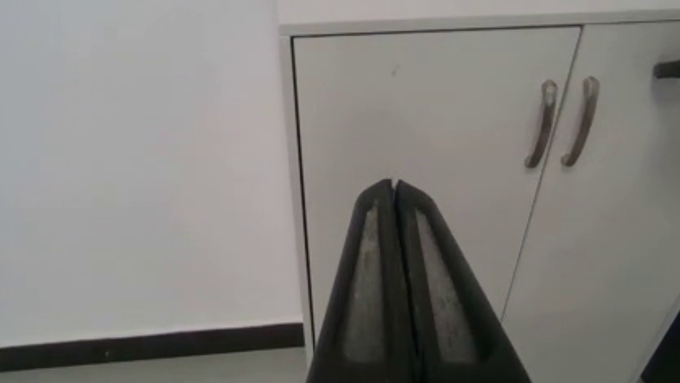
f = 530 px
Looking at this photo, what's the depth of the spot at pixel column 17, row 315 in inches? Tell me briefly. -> Depth: 35.4 in.
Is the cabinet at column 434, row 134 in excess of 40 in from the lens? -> No.
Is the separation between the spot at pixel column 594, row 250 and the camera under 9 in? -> No.
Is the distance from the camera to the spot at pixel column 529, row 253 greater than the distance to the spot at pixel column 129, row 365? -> No.
